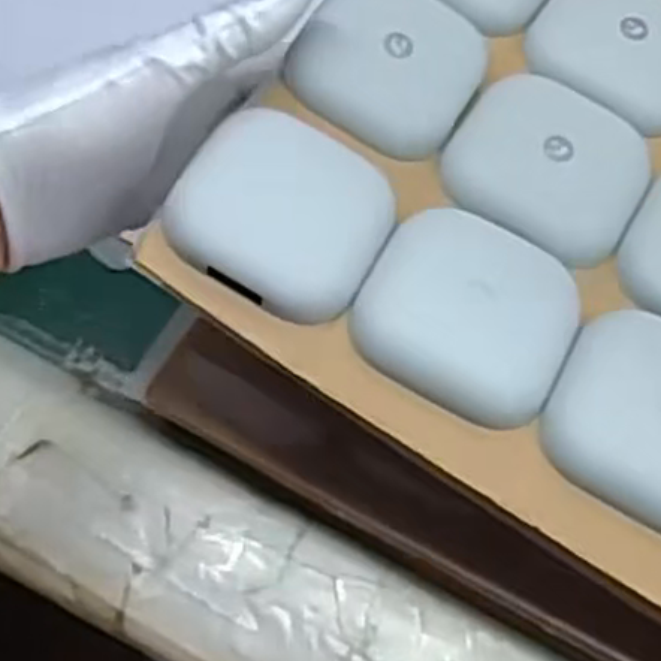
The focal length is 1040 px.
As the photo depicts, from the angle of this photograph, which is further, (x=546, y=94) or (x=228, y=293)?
(x=546, y=94)

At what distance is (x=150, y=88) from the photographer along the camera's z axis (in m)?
0.321

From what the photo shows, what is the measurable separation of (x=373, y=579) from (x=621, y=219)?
0.525 ft

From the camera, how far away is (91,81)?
12.44 inches

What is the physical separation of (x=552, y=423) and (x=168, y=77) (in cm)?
16.1

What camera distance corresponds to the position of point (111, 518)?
1.370ft

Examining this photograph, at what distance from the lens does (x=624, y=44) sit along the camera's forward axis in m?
0.380

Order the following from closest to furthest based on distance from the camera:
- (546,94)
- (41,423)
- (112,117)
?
(112,117) → (546,94) → (41,423)

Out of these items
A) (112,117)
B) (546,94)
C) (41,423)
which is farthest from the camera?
(41,423)

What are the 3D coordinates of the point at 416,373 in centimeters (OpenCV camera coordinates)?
(2.7, 1.3, 33.1)

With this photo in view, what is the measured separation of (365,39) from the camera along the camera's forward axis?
0.360 meters

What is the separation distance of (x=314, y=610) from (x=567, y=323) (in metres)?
0.144

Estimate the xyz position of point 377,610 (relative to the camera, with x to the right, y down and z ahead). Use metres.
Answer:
(0.017, 0.102, 0.390)

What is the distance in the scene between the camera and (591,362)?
0.335m

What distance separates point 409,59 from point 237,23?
0.067 m

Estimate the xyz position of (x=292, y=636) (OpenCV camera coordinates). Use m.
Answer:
(-0.014, 0.111, 0.391)

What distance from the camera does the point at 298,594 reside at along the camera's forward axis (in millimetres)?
397

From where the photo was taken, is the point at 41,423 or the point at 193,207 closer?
the point at 193,207

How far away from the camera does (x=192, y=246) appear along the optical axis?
12.89 inches

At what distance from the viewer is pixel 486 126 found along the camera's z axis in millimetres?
360

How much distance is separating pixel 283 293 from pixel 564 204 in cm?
10.3

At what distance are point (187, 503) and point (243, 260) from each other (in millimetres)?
128

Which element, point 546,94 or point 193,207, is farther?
point 546,94
